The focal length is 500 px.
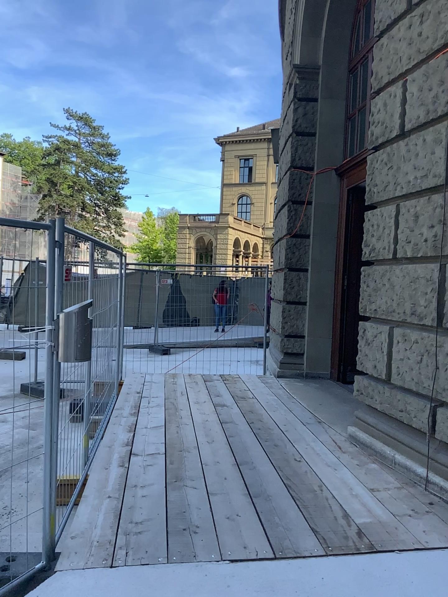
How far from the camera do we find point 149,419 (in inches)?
195

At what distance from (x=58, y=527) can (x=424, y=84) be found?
12.9ft

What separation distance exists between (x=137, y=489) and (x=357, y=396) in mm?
2174

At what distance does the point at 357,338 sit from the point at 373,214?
1135 millimetres

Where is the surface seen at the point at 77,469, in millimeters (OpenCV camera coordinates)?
(-1183, 1433, 4020)

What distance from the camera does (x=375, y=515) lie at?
3064 millimetres

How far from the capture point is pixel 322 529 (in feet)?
9.47

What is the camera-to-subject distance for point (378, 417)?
4.23m

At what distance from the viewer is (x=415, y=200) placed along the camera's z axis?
371 centimetres

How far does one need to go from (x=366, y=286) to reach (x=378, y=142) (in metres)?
1.30

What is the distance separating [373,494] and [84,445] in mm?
2129

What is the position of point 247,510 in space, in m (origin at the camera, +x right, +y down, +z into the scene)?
(0.15, 1.37, 3.10)

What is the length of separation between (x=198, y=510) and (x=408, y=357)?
191 cm

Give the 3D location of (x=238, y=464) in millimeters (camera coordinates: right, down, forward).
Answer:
(116, 1343, 3871)

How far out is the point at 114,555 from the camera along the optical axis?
8.54 ft

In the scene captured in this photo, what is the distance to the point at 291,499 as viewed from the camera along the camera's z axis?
3273 mm

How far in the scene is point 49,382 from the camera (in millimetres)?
2539

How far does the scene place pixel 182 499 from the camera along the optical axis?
3242 mm
